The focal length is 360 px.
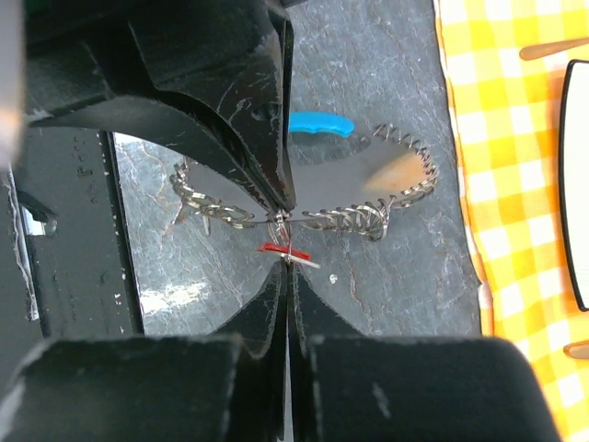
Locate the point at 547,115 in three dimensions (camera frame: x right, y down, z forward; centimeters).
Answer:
(22.8, -9.5, 31.9)

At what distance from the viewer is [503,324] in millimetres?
300

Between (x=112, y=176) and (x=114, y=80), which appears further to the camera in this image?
(x=112, y=176)

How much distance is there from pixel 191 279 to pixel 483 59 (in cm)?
30.2

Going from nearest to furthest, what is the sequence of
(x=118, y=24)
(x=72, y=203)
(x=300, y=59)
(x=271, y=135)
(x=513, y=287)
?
(x=118, y=24)
(x=271, y=135)
(x=72, y=203)
(x=300, y=59)
(x=513, y=287)

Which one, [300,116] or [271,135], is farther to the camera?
[300,116]

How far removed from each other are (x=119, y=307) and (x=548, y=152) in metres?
0.381

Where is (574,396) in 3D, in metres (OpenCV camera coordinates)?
(0.258, 0.159, 0.326)

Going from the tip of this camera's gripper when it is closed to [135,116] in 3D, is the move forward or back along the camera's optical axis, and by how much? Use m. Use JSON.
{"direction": "back", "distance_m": 0.068}

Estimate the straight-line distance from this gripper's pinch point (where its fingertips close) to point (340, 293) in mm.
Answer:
153

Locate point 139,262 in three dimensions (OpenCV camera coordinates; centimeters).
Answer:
(-11.3, 3.0, 26.5)

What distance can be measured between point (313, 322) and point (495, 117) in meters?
0.300

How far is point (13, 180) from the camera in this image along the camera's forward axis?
9.70 inches

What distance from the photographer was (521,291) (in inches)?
12.18

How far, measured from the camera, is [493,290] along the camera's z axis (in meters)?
0.295

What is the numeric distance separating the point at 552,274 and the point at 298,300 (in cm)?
31.9

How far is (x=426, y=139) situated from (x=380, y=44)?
87 mm

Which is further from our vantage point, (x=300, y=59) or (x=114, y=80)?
(x=300, y=59)

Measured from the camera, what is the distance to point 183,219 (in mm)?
270

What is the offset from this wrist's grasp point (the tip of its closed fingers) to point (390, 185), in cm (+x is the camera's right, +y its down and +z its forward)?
(5.7, -4.1, 5.2)

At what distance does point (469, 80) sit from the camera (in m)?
0.301

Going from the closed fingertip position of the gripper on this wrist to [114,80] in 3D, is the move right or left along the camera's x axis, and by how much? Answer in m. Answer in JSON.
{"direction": "left", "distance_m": 0.030}

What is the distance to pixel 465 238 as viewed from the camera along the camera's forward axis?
0.311 metres

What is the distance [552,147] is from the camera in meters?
0.319

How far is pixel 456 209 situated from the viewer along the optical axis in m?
0.309

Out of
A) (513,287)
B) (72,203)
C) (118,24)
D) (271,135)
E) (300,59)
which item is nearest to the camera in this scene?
(118,24)

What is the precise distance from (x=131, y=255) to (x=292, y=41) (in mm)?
194
